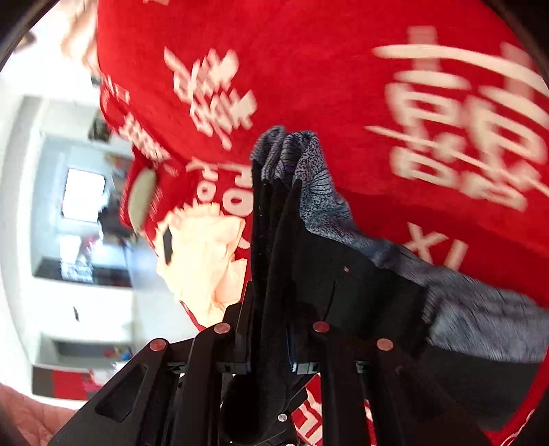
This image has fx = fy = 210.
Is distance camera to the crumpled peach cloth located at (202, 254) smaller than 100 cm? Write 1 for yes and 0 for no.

1

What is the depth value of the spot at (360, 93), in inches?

About 5.5 in.

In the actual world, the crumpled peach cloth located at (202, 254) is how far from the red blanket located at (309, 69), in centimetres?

About 52.2 cm.

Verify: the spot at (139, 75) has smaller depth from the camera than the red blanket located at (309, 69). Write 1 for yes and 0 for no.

0

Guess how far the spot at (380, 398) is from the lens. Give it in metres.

About 0.044 m.

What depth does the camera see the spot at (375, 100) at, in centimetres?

About 13.7 cm.

